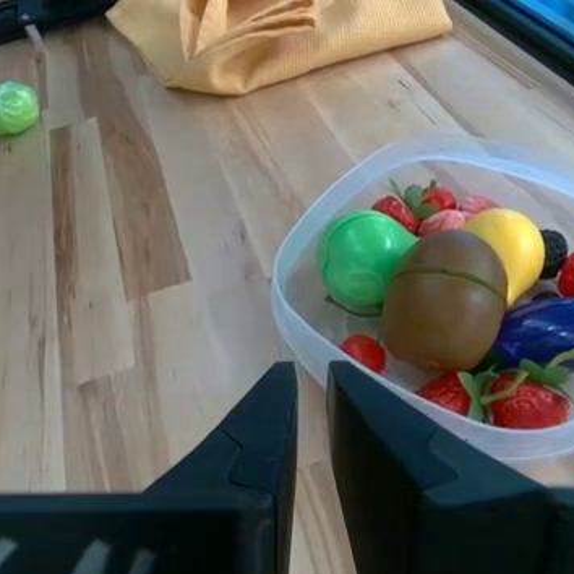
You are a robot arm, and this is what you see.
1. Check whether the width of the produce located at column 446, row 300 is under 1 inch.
no
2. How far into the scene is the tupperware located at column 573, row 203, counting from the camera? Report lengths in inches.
Somewhere near 11.3 inches.
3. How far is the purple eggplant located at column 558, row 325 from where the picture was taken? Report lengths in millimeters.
Looks like 236 millimeters.
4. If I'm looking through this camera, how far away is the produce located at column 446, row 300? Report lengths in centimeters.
Its depth is about 21.8 centimeters.
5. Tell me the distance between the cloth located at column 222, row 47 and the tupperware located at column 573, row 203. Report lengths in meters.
Estimated: 0.300 meters.
